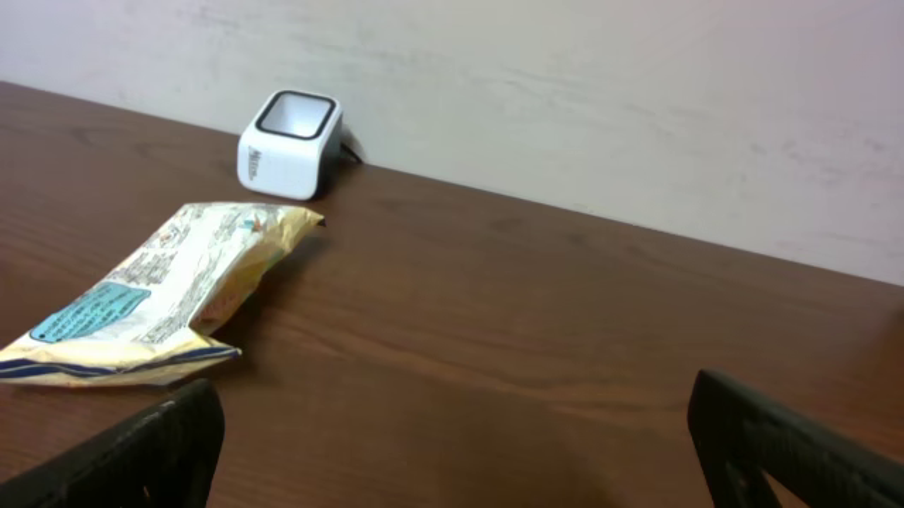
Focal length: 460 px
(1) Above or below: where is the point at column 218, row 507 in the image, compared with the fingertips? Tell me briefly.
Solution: In the image, the point at column 218, row 507 is below the fingertips.
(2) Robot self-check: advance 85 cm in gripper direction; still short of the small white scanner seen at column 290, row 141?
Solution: No
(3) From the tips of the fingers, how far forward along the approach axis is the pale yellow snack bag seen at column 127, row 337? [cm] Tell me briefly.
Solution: 13.3 cm.
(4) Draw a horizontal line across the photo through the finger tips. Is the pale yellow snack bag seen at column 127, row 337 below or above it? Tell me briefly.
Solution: In the photo, the pale yellow snack bag seen at column 127, row 337 is above the finger tips.
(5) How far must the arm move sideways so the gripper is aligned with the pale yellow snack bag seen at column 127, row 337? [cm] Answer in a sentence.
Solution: It comes to 17.5 cm left.
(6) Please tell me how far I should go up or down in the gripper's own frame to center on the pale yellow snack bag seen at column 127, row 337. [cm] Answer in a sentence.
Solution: Go 7.4 cm down.
